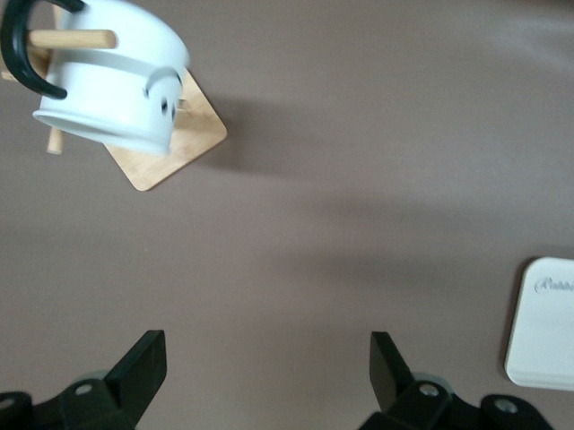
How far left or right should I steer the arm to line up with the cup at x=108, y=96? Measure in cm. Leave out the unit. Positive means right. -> -10.9
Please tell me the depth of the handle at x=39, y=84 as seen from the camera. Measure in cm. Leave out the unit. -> 20.8
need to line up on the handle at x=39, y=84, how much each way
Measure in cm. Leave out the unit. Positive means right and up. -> [-14.1, 13.9]
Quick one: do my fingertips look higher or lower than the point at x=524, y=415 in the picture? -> higher
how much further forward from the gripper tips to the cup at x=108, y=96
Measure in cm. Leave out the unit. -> 7.5
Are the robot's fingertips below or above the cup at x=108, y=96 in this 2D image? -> below
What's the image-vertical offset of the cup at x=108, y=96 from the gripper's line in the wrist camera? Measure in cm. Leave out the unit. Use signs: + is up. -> 13.7
